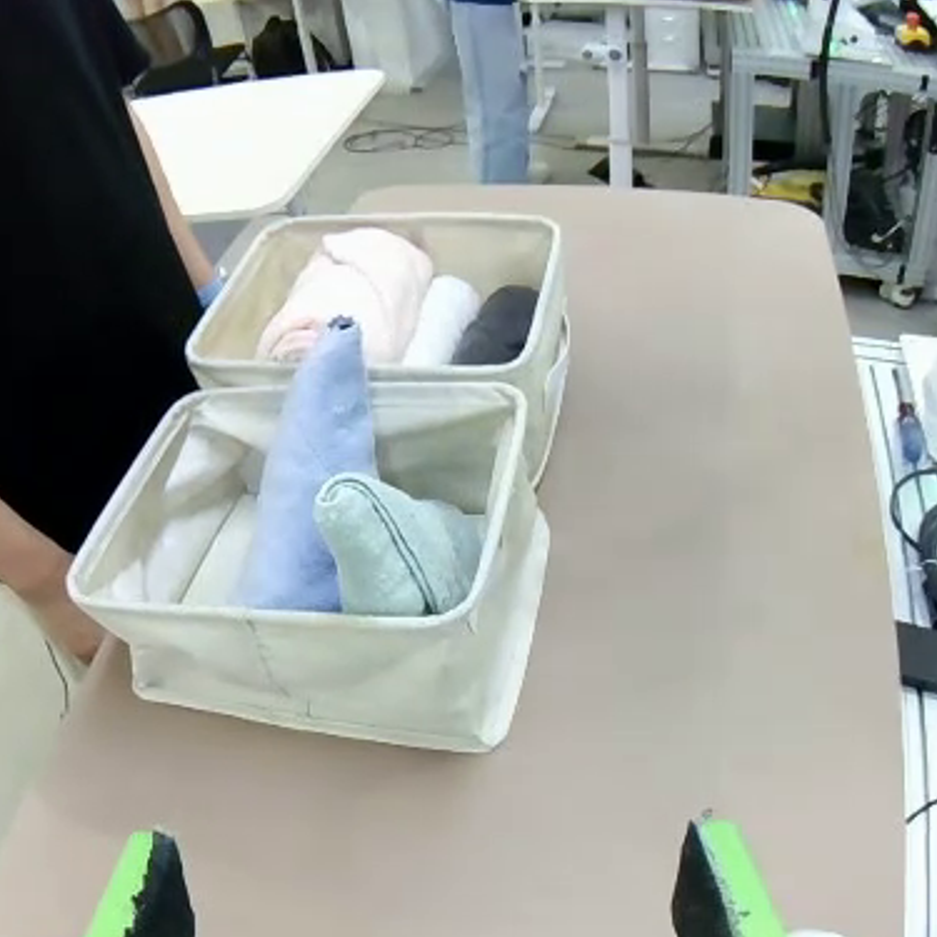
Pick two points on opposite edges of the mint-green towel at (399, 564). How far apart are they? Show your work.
Real size ≈ 7.3 cm
Edges: (399, 488), (399, 615)
Size in pixels = 615 - 488 = 127 px
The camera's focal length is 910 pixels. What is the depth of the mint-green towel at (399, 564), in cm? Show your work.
Distance from the camera = focal length × real size / size in pixels = 910 × 7.3 / 127 = 52.3 cm
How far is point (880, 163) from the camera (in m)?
2.34
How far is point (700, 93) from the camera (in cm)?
332.8
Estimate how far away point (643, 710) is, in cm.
58.8
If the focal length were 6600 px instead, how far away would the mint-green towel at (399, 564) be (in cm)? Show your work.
Distance from the camera = focal length × real size / size in pixels = 6600 × 7.3 / 127 = 379.4 cm
